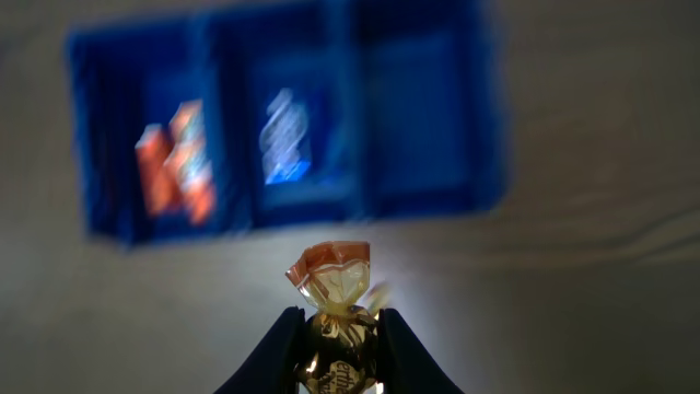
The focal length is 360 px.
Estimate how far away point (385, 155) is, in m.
0.317
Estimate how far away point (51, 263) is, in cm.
33.9
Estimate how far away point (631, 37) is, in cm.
30.7
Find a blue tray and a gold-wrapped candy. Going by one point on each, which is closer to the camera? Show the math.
Blue tray: at (380, 61), depth ≈ 31.7 cm
Gold-wrapped candy: at (329, 274), depth ≈ 8.1 cm
Compare the depths: 8.1 < 31.7
Closer to the camera: gold-wrapped candy
